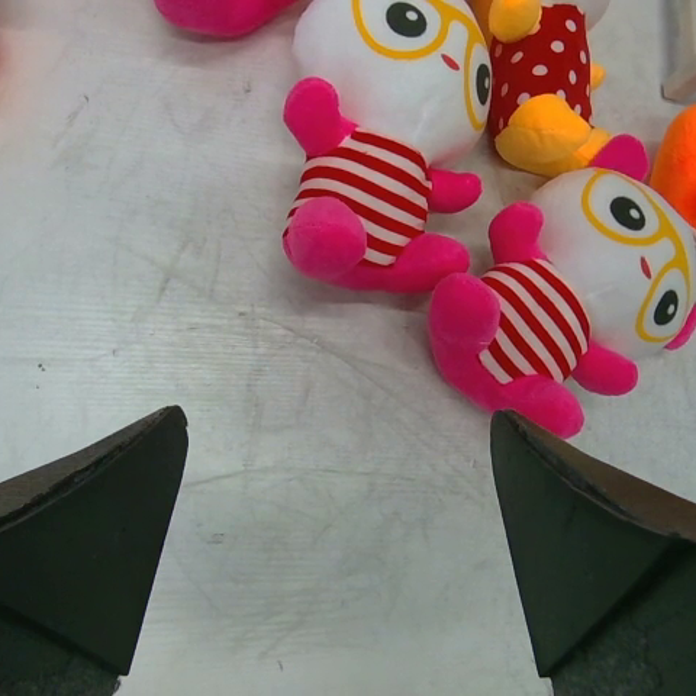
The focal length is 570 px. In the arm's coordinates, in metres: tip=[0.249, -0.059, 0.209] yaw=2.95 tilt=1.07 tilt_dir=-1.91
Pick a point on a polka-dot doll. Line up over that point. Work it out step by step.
Polka-dot doll: at (544, 71)
Spot straight below the gripper: (272, 436)
Gap right in the image ~ 0.143 m
Gap up in the image ~ 0.210 m
Image right, in the arm's axes = (cos(yaw), sin(yaw)) = (cos(2.95), sin(2.95)) = (-0.982, 0.190)
Image up, in the arm's axes = (-sin(yaw), cos(yaw)) = (-0.190, -0.982)
Move = gap right * image right + gap up * image up = 0.143 * (-0.982, 0.190) + 0.210 * (-0.190, -0.982) = (-0.180, -0.179) m
New position = tip + move = (0.249, -0.059) + (-0.180, -0.179) = (0.069, -0.238) m
Length of the move = sqrt((-0.180)**2 + (-0.179)**2) = 0.254 m
Lined up before moving (within 0.02 m)? 0.254 >= 0.02, so no
